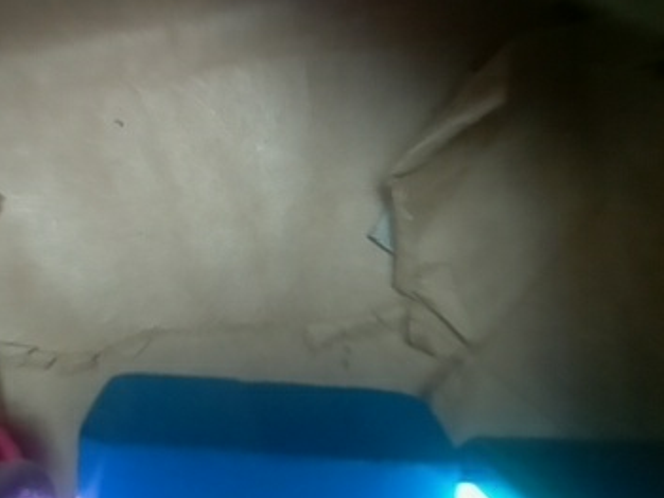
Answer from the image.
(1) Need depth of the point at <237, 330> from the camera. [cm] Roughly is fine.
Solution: 14 cm
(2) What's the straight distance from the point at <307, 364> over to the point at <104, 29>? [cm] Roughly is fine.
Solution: 9 cm
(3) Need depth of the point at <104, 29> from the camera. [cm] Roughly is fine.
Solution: 13 cm
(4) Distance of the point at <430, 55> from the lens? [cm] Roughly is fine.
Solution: 15 cm
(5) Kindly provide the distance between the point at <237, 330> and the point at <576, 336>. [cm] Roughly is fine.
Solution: 8 cm
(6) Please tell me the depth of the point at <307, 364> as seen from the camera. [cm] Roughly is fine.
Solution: 15 cm
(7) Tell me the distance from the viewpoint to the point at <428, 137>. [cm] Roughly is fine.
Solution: 15 cm
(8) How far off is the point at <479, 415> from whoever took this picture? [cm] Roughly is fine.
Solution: 16 cm
